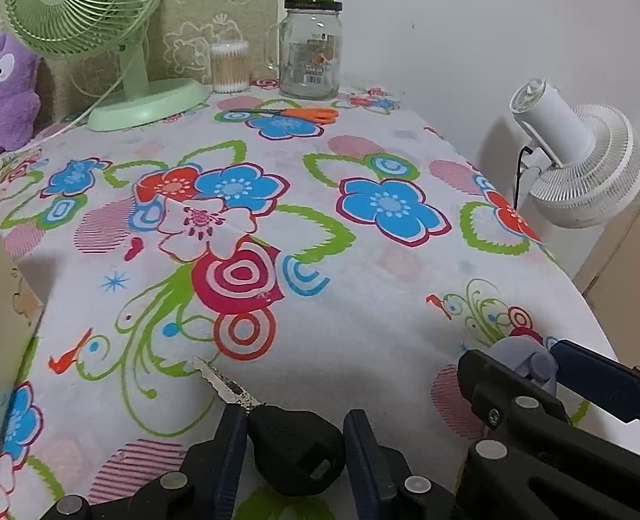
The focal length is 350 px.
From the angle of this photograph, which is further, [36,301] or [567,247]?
[567,247]

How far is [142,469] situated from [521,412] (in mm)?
131

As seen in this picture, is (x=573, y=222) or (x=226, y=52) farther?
(x=573, y=222)

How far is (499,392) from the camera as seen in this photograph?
9.6cm

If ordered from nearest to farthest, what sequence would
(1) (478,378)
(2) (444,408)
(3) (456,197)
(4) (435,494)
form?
(4) (435,494) → (1) (478,378) → (2) (444,408) → (3) (456,197)

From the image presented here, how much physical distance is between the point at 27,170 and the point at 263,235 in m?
0.334

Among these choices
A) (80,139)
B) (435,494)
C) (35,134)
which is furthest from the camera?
(35,134)

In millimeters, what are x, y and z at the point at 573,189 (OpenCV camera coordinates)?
(443, -146, 496)

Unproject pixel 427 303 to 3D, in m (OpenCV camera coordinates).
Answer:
(0.058, 0.022, 0.181)

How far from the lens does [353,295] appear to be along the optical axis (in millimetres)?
181

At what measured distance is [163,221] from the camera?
0.218 metres

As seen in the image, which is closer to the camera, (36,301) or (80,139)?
(36,301)

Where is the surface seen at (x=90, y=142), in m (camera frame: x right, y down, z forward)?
(-0.265, -0.154, 0.340)

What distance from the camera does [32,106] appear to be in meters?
0.361

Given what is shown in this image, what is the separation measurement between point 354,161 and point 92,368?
252 millimetres

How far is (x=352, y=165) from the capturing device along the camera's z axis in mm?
291

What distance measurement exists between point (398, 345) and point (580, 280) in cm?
124.0

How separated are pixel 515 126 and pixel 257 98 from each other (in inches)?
22.50

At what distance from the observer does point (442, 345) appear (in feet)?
0.532

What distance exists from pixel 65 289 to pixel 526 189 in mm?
707

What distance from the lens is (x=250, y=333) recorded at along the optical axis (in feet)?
0.518

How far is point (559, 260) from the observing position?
1012 mm

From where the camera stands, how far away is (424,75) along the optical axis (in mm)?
572
